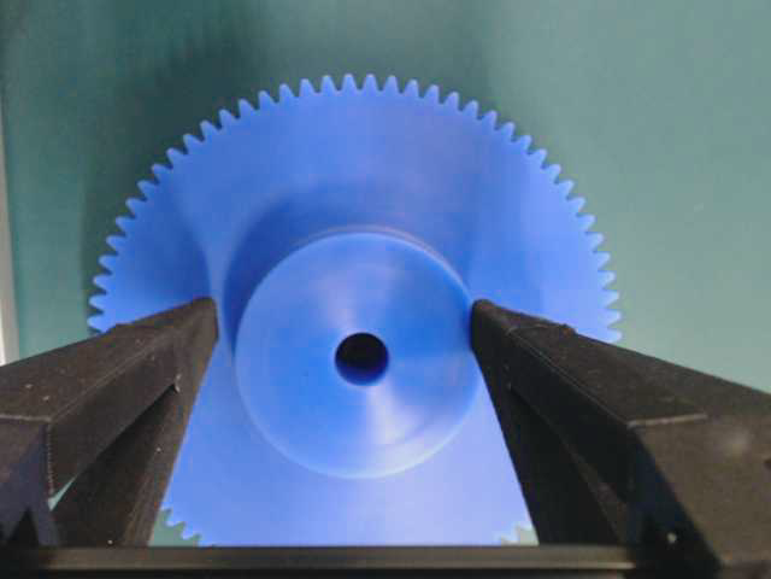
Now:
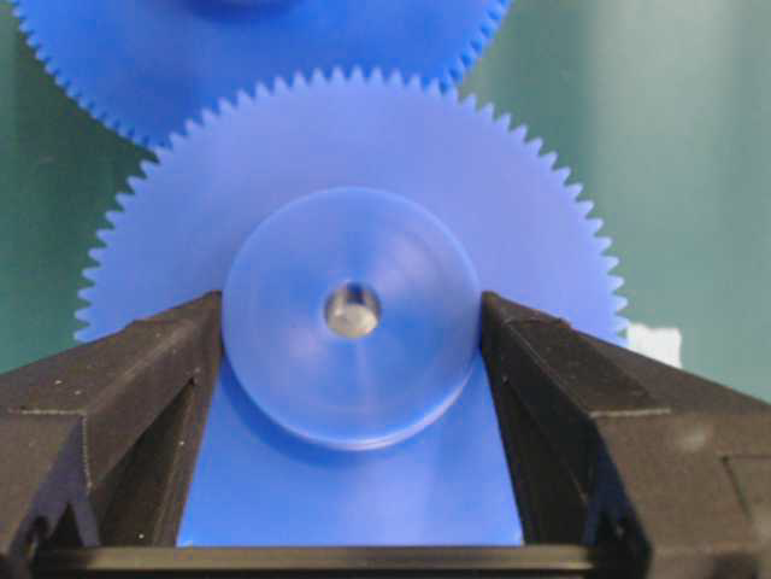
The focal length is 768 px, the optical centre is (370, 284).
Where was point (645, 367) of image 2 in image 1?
on the gripper
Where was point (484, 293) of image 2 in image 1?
moved
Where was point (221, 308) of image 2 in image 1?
moved
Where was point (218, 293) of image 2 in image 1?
moved
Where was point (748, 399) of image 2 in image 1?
on the gripper
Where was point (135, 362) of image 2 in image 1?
on the gripper
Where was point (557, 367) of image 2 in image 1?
on the gripper
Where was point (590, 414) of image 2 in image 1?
on the gripper
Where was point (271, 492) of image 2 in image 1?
out of view
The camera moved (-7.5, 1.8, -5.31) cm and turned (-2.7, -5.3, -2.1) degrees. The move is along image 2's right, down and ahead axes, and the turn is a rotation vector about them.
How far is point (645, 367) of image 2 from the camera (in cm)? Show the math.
Same point in image 1: it moves with the camera, so can't triangulate
Depth by eye: about 11.4 cm
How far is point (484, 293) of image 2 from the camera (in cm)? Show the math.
Same point in image 1: it moved, so can't triangulate
Depth by eye: about 16.3 cm
